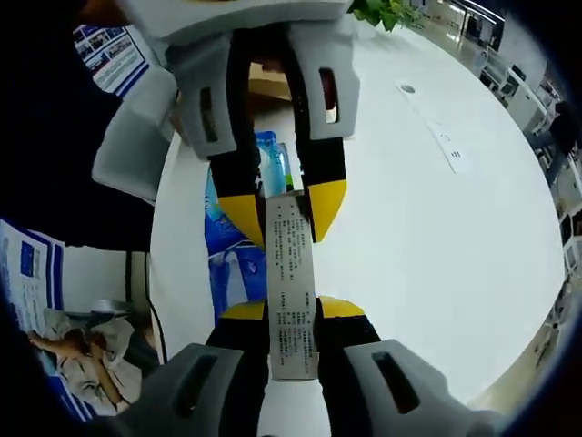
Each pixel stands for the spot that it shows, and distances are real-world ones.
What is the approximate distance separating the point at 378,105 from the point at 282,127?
208 mm

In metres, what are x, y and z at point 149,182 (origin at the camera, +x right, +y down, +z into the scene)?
(-0.303, -0.070, 0.322)

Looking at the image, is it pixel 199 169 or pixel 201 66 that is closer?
pixel 201 66

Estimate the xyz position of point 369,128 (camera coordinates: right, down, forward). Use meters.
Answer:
(0.139, -0.155, 0.298)

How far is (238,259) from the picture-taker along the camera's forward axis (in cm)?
19.3

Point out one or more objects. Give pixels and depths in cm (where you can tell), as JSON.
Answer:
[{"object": "blue bottle", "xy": [272, 160], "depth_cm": 25.2}, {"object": "paper label", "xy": [453, 153]}]

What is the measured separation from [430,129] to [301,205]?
0.35m

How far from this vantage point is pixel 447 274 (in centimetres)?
19.3

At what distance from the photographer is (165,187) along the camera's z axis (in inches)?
12.89

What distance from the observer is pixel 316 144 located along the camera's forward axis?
0.289 feet

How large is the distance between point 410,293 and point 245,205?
0.23 metres

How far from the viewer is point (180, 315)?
23.1 cm

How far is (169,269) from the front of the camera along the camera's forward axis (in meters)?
0.26

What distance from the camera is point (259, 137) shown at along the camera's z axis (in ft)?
0.91

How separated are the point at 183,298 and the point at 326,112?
0.988 feet

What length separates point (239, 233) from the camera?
0.22 meters

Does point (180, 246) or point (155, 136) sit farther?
point (155, 136)

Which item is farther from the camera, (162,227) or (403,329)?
(162,227)
